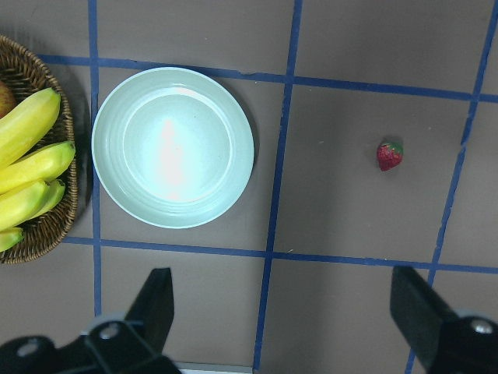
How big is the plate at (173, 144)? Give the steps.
Actual size ≈ 19.5 cm
Opposite edges: (92, 148), (253, 148)
Apparent size = 253 - 92 = 161 px
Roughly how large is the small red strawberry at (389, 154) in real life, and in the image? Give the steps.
Actual size ≈ 3.2 cm
Opposite edges: (389, 142), (389, 168)
Apparent size = 168 - 142 = 26 px
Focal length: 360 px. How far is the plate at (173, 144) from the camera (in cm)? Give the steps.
Depth = focal length × actual size / apparent size = 360 × 19.5 / 161 = 43.6 cm
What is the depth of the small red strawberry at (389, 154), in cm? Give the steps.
Depth = focal length × actual size / apparent size = 360 × 3.2 / 26 = 44.3 cm
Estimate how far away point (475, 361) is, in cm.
8.1
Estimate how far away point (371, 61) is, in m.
0.447
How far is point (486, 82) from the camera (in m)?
0.457
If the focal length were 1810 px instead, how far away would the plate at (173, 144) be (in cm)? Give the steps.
Depth = focal length × actual size / apparent size = 1810 × 19.5 / 161 = 219.2 cm
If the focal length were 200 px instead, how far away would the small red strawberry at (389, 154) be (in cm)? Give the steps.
Depth = focal length × actual size / apparent size = 200 × 3.2 / 26 = 24.6 cm
